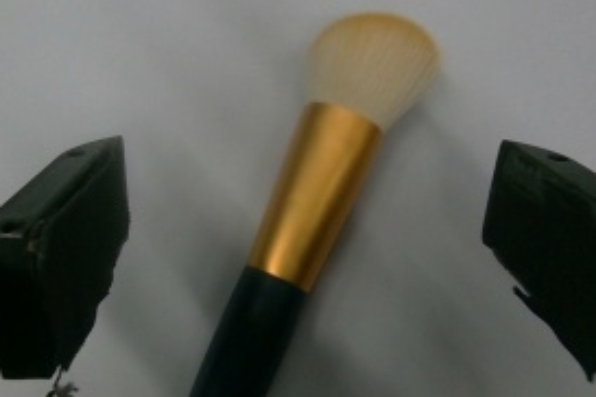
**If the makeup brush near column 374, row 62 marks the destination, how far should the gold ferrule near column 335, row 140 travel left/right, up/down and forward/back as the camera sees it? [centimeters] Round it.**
right 1, up 2, forward 0

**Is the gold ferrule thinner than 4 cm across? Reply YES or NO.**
YES

